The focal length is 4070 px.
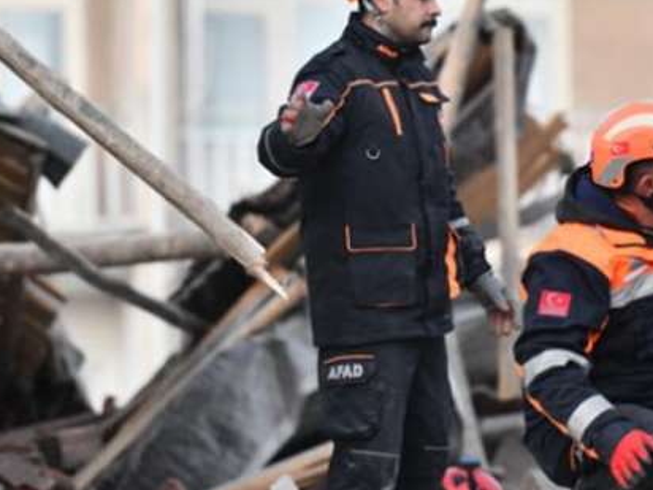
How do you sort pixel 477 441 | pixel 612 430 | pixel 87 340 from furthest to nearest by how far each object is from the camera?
pixel 87 340, pixel 477 441, pixel 612 430

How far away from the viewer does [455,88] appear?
18.1 m

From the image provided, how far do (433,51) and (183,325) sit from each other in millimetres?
1848

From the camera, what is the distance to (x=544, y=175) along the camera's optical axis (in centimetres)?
2067

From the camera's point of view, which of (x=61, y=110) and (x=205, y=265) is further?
(x=205, y=265)

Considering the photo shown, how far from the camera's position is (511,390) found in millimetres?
18597

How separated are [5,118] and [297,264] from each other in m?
1.50

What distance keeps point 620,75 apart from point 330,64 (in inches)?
1149

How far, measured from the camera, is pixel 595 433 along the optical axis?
10856mm

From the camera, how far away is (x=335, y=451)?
12.4 meters

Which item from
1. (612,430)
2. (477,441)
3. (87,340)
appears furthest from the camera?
(87,340)

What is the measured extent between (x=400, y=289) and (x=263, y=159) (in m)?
0.57

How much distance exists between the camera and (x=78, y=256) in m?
17.6

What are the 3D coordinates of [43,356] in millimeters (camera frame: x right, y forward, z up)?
(-1466, 21095, -575)

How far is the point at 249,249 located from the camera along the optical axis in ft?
36.4

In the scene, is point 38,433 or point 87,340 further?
point 87,340

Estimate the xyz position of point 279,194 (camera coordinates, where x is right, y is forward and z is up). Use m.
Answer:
(-0.21, 18.27, 0.23)

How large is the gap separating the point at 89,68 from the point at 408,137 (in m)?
28.4

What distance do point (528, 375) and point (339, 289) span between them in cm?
125

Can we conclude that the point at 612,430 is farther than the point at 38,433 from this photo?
No

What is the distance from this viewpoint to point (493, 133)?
62.5 ft

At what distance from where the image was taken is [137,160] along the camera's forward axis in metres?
11.5

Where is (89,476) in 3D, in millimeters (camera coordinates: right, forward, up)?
(-995, 17106, -972)
